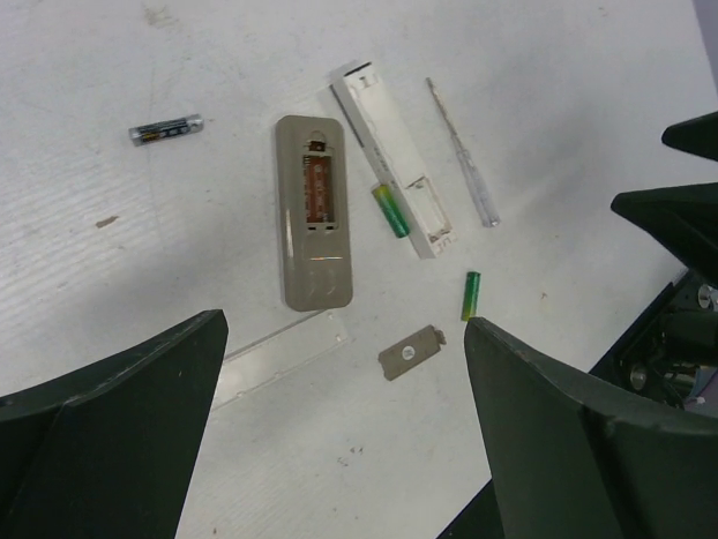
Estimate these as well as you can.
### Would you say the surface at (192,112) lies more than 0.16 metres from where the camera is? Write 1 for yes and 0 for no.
1

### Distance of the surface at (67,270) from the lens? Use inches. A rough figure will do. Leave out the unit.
10

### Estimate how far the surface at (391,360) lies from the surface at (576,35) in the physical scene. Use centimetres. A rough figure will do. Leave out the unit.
38

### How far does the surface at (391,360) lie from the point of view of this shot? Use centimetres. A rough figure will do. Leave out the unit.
36

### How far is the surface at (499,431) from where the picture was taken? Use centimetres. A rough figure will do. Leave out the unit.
11

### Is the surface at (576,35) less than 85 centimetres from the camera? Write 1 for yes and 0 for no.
1

